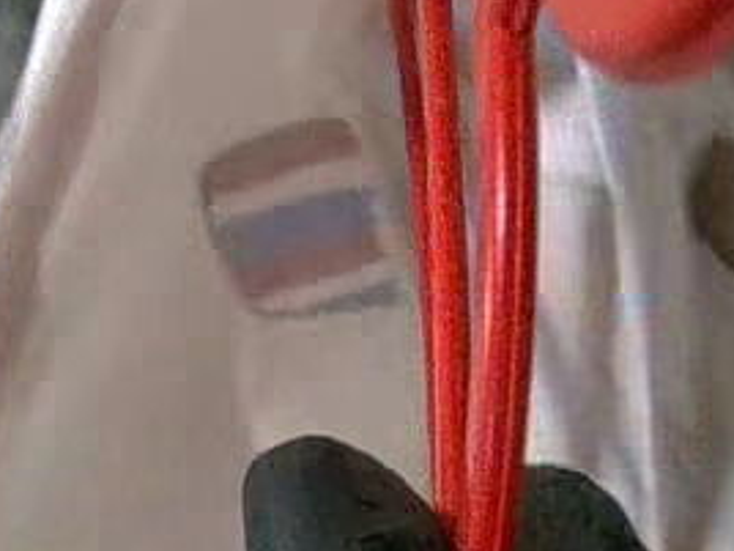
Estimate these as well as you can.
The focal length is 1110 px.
Question: Which sits closer to the camera, the point at [387, 481] or the point at [724, 223], in this frame?
Answer: point at [387, 481]

Question: Of the two, the point at [664, 256] and the point at [497, 475], which is closest to the camera?
Answer: point at [497, 475]

Question: Let me know the depth of the point at [655, 448]. Report lengths in cm. No need to be exact. Number only.
Answer: 19

Question: Which of the two, the point at [672, 354] or the point at [573, 541], is further from the camera?
Answer: point at [672, 354]

Question: Calculate the distance from the point at [672, 354] to the point at [387, 481]. Report lengths in cm. No need to be exact. Number only.
Answer: 12

